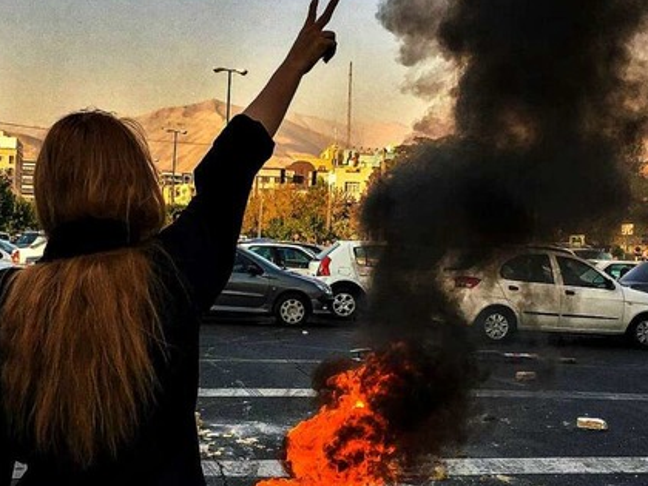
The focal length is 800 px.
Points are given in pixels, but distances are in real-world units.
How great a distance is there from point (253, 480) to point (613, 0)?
402 cm

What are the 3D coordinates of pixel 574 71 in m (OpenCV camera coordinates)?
(1.66, -1.14, 5.30)

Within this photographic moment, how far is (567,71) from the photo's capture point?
5.29m

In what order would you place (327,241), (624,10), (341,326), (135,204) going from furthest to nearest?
(327,241), (341,326), (624,10), (135,204)

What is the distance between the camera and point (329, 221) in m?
52.3

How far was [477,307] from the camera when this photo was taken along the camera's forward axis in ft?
20.1

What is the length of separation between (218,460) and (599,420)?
12.0 feet

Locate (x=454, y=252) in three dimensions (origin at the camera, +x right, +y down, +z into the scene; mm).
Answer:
(932, 66, 5713)

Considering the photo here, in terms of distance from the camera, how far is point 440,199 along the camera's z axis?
5.47m

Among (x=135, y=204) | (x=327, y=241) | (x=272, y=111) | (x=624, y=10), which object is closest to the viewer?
(x=135, y=204)

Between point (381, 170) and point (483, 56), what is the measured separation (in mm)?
1357

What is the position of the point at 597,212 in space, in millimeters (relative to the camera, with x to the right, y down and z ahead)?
(1992, -225, 5782)

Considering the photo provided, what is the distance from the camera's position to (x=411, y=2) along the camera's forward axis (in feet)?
18.0

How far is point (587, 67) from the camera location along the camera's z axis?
5332 millimetres

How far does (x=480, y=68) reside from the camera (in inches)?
211

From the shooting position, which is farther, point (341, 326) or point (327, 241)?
point (327, 241)

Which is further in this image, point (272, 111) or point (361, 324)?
point (361, 324)

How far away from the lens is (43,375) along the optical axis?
149cm

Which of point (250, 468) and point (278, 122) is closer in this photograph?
point (278, 122)

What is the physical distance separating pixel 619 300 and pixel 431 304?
8989 mm

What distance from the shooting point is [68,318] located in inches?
58.5

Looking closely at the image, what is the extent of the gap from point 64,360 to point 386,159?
5.04m

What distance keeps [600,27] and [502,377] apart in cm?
562
